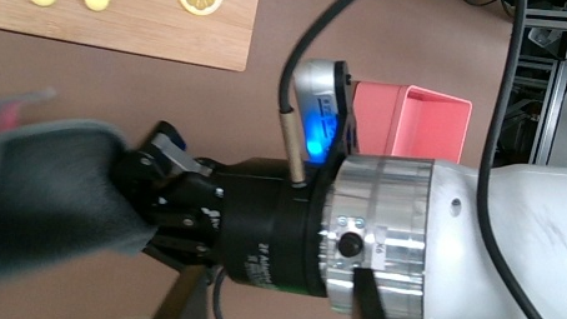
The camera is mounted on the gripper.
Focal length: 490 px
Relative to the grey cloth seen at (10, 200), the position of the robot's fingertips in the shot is lower.
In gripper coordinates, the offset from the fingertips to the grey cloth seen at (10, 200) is 162 millimetres left, 0 millimetres up and 111 millimetres forward.
